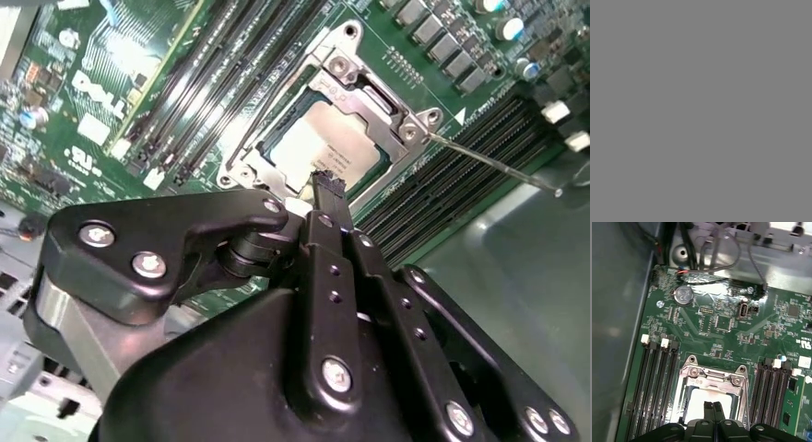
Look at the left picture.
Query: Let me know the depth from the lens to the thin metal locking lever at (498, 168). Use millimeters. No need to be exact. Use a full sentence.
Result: The distance between the lens and the thin metal locking lever at (498, 168) is 133 mm.
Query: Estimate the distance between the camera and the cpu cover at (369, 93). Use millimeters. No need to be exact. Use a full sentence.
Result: The camera is separated from the cpu cover at (369, 93) by 164 mm.
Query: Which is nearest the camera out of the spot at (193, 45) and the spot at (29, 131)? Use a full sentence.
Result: Between the spot at (29, 131) and the spot at (193, 45), the nearer to the camera turns out to be the spot at (193, 45).
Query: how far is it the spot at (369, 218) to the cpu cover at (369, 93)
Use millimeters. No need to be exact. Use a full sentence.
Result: The segment joining the spot at (369, 218) and the cpu cover at (369, 93) has a length of 68 mm.
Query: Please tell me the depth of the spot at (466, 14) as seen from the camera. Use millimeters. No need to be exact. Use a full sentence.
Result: Looking through the camera, the spot at (466, 14) is about 151 mm away.
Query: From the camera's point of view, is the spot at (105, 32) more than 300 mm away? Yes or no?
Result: No
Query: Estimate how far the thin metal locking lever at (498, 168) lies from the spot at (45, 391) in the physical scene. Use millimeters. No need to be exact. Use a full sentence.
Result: The distance of the spot at (45, 391) from the thin metal locking lever at (498, 168) is about 219 mm.
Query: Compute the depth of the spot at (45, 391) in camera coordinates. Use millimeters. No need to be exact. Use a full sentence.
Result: Along the camera's viewing axis, the spot at (45, 391) is 169 mm out.
